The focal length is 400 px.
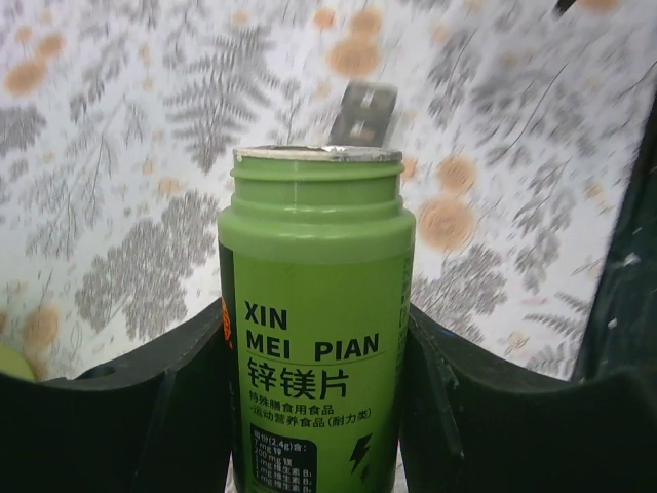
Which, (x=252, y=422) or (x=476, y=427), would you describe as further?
(x=252, y=422)

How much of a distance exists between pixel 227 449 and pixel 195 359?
43 millimetres

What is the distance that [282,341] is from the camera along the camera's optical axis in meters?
0.087

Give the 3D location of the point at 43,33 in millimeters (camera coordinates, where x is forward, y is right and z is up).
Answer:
(400, -278, 218)

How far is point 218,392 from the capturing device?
105mm

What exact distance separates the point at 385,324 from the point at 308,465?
3.9 cm

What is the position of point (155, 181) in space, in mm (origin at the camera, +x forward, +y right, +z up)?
(330, -135, 57)

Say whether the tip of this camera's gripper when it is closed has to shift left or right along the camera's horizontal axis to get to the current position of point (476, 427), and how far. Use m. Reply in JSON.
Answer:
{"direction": "right", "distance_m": 0.025}

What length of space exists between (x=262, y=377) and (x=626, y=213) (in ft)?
1.009

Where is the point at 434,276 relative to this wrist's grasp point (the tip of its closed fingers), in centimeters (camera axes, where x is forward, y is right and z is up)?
(13.2, 8.1, -0.1)

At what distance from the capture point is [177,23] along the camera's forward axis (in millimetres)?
387

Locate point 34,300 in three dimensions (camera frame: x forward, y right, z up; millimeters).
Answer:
(305, -219, -38)

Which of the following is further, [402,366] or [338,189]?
[402,366]

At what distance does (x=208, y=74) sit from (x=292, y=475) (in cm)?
35.3

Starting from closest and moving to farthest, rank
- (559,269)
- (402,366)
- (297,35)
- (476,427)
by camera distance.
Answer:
(476,427)
(402,366)
(559,269)
(297,35)

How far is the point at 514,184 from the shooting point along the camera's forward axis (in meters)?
0.299

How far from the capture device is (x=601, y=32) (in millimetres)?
337

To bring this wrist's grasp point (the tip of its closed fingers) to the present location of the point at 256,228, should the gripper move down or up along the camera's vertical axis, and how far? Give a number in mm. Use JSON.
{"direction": "up", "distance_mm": 22}

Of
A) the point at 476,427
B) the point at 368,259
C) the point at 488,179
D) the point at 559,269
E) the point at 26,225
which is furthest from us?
the point at 26,225

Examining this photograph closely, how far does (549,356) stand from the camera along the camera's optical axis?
257 mm

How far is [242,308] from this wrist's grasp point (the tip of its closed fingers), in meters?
0.062

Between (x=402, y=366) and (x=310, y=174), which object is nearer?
(x=310, y=174)

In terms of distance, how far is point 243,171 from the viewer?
8.6cm

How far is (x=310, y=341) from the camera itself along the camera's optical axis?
8.5cm

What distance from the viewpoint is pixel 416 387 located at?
0.099 metres

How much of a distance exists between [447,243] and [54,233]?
30.8 centimetres

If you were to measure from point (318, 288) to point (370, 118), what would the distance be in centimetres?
25.1
